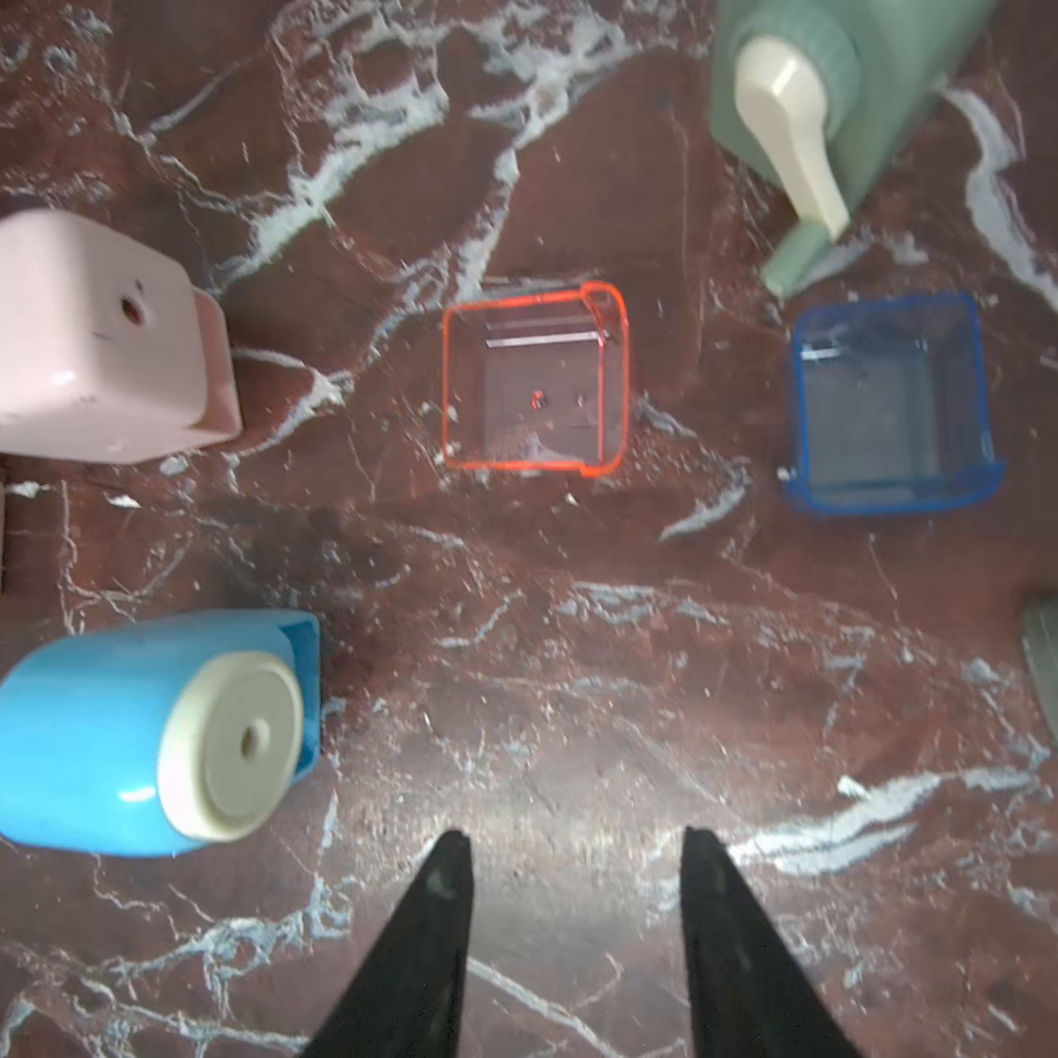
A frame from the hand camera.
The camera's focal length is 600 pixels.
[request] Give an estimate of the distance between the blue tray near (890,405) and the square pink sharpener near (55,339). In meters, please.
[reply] 0.253 meters
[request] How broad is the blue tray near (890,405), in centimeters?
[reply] 6.1 centimeters
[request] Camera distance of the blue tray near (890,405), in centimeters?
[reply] 19.9 centimeters
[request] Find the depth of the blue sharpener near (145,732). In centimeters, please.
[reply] 15.4 centimeters
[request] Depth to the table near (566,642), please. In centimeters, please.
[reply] 21.8 centimeters
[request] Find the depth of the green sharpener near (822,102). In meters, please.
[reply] 0.144 meters
